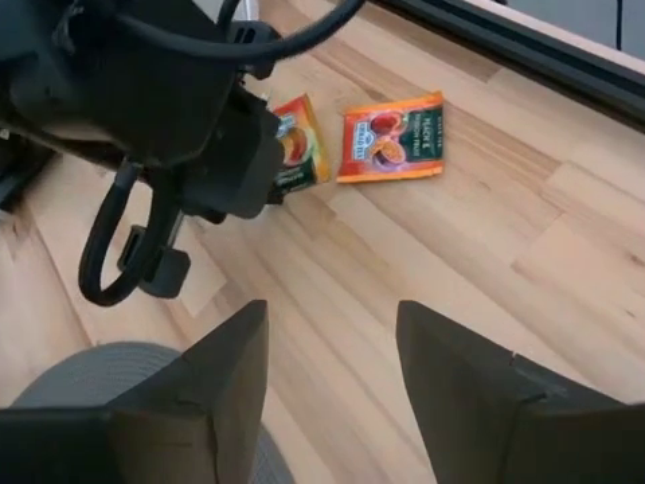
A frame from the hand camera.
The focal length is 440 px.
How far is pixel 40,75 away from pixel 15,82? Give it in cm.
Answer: 1.9
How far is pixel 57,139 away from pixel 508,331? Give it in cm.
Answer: 25.9
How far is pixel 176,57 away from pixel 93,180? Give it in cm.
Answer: 35.7
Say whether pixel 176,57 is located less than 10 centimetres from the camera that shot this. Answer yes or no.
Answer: No.
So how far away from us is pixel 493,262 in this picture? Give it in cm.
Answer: 27.3
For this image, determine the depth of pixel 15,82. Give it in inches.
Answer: 6.0
